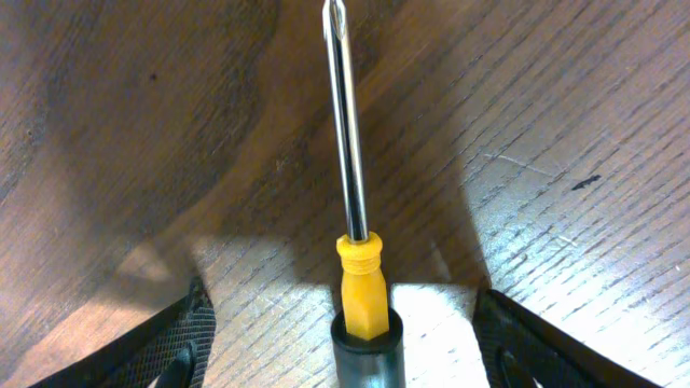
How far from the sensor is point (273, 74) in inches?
2.98

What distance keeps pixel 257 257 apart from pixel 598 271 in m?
0.090

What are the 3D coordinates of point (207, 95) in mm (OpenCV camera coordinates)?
(-30, -22, 78)

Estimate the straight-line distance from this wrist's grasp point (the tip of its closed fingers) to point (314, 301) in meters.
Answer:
0.009

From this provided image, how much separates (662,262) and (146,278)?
0.449ft

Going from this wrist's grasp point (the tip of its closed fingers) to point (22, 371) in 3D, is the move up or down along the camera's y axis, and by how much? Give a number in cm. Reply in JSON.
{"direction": "down", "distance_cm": 2.1}

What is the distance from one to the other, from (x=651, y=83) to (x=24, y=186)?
0.486 ft

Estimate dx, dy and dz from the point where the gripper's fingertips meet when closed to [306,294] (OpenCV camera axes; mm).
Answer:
(-9, -7, 1)

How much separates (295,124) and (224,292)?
51 millimetres

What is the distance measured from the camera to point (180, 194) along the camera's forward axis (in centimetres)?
8.6

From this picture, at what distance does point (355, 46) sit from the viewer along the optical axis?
73 mm

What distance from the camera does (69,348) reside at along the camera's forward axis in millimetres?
105

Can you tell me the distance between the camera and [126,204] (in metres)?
0.088

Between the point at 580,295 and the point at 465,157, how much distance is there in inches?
2.07

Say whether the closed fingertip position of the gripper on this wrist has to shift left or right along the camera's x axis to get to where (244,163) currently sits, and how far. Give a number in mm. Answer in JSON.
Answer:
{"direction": "left", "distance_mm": 23}

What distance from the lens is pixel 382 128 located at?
0.260ft

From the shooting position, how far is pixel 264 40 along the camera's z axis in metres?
0.073

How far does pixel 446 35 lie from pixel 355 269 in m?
0.053

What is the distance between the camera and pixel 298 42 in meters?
0.073

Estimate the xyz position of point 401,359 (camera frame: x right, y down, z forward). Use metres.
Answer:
(0.014, 0.040, 0.084)

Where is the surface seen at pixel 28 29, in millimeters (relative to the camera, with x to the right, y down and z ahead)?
(-66, -35, 74)

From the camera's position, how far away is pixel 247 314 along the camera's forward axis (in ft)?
0.324
